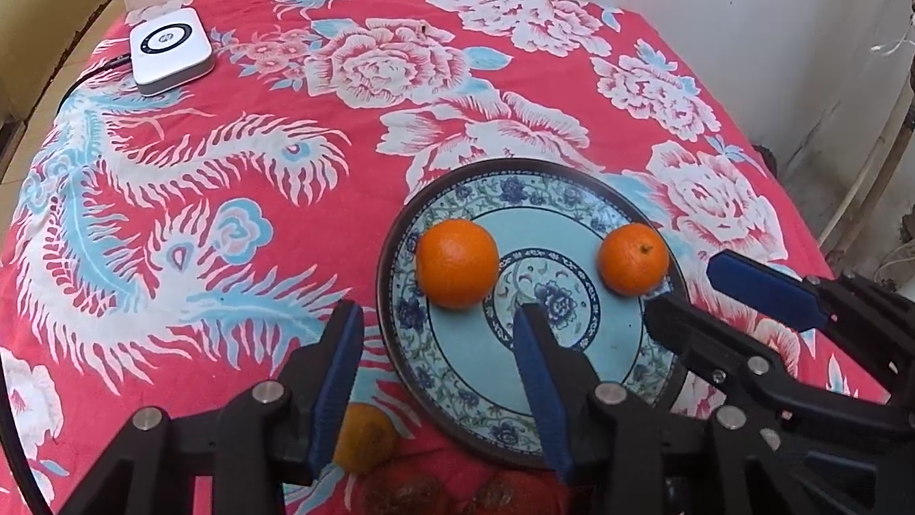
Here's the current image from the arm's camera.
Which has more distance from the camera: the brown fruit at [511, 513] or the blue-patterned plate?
The blue-patterned plate
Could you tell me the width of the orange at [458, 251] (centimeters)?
Approx. 3.1 cm
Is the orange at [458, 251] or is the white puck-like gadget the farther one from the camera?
The white puck-like gadget
